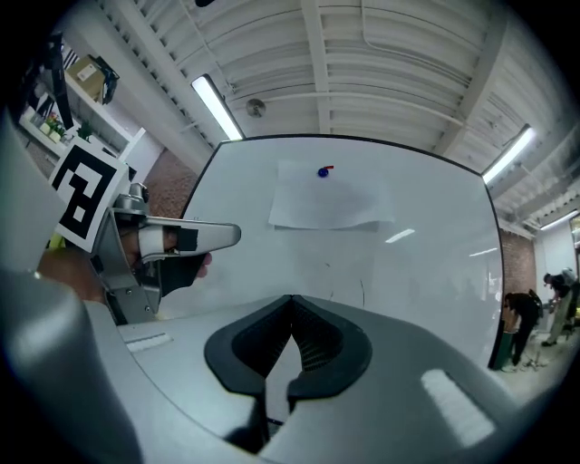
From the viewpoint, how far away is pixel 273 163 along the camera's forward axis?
16.03 inches

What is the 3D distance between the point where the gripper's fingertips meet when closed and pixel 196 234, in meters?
0.096

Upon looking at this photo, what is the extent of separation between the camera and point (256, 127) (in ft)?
5.016

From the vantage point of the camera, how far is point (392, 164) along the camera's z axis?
327mm

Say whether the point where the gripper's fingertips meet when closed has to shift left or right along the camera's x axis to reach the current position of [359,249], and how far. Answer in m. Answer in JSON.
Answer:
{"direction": "right", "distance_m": 0.159}

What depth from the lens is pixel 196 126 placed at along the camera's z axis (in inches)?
60.45

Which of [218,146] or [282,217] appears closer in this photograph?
[282,217]

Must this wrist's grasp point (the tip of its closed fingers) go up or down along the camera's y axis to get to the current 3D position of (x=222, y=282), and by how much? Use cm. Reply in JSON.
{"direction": "down", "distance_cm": 8.2}

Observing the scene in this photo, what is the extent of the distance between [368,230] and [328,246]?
101 mm

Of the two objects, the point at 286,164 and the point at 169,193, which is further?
the point at 169,193

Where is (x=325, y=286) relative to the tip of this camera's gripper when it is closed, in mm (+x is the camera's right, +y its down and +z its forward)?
(82, 67, 166)

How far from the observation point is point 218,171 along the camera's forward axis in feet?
1.484

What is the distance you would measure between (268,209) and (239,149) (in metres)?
0.320

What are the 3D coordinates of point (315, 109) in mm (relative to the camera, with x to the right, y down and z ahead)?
(276, -1305, 1176)

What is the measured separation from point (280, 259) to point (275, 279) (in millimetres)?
46

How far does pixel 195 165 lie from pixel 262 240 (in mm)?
2527

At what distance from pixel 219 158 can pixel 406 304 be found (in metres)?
0.747

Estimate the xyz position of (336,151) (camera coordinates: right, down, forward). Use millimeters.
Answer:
(143, -242, 377)

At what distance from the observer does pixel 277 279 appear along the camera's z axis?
29.7cm

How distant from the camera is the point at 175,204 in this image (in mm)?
2731

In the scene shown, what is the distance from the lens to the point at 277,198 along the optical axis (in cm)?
36.1

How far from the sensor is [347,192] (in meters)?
0.328

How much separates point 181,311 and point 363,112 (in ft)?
6.529

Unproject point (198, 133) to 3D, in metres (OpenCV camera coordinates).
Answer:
(-1.447, -1.534, 1.662)

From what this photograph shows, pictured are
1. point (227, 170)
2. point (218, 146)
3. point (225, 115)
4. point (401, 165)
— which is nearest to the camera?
point (401, 165)

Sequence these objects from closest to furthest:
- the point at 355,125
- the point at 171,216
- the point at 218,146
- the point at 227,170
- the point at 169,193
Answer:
1. the point at 227,170
2. the point at 218,146
3. the point at 355,125
4. the point at 171,216
5. the point at 169,193

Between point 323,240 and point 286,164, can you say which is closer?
point 323,240
